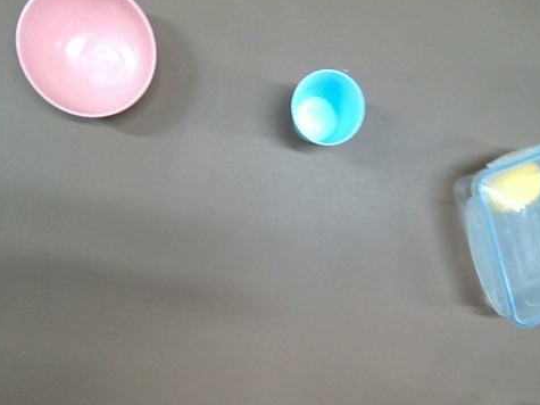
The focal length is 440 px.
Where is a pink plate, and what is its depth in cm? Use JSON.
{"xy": [84, 39], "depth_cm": 47.3}
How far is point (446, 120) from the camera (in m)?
0.56
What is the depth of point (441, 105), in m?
0.55
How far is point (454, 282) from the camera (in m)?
0.59
